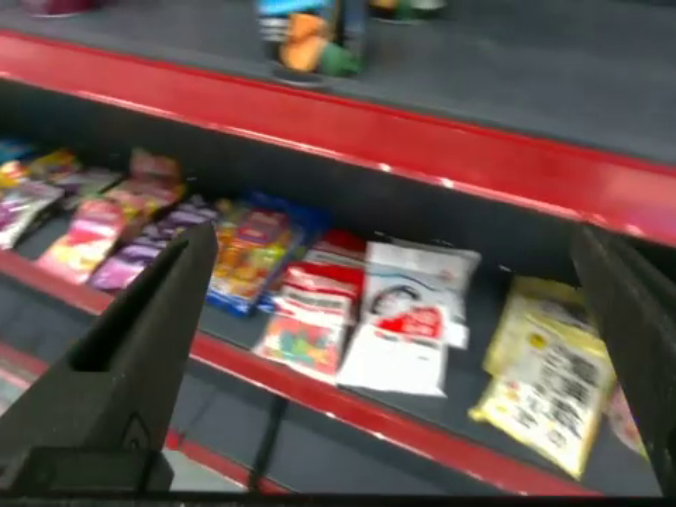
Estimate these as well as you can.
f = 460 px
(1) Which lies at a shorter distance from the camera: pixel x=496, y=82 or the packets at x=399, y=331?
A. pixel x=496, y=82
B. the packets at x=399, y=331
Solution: A. pixel x=496, y=82
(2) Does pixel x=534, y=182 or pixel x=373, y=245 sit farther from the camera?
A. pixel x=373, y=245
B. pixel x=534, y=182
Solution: A. pixel x=373, y=245
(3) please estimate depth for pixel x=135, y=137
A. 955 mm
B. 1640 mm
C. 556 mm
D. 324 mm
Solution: A. 955 mm
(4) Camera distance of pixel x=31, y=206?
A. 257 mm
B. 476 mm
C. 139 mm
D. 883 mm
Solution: D. 883 mm
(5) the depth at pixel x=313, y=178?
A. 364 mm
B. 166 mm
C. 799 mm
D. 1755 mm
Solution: C. 799 mm
